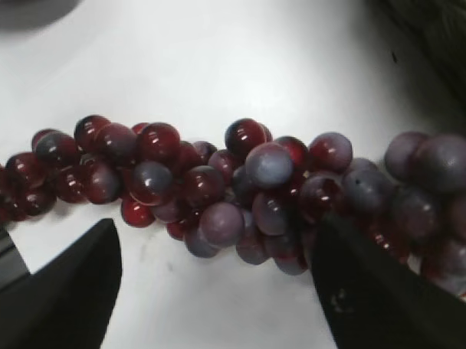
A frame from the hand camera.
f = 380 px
Vertically, in the gripper's view, how far is the grape seen at 268,164 from the jaws' center line in metres? No need to be exact. Leave out the unit. Positive means up.
=> +0.02
How far forward, along the gripper's axis, is the grape seen at 268,164 from the tips of the jaws in metres? No need to be exact. Leave out the unit.
=> 0.02
